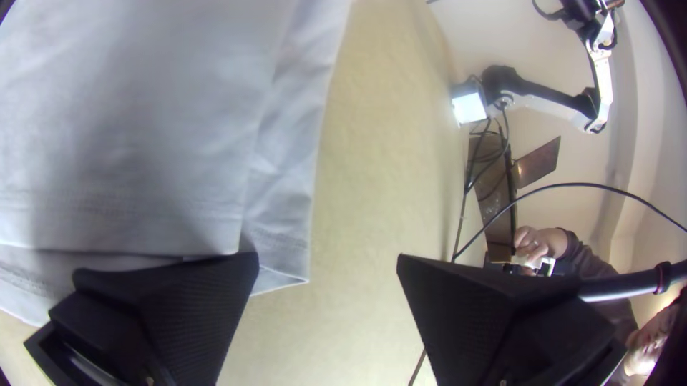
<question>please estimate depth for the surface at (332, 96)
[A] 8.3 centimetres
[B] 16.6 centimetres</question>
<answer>[B]</answer>
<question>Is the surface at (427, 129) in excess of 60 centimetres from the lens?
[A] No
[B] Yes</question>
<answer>[A]</answer>
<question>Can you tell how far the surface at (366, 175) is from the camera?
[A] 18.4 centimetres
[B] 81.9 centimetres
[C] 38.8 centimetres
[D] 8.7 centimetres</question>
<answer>[A]</answer>
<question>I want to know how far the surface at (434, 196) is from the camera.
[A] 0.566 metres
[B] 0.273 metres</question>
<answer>[B]</answer>
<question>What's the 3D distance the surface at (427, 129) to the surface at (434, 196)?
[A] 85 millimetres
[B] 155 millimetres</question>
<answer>[A]</answer>
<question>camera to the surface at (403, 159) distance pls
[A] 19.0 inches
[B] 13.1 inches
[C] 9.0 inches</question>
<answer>[C]</answer>
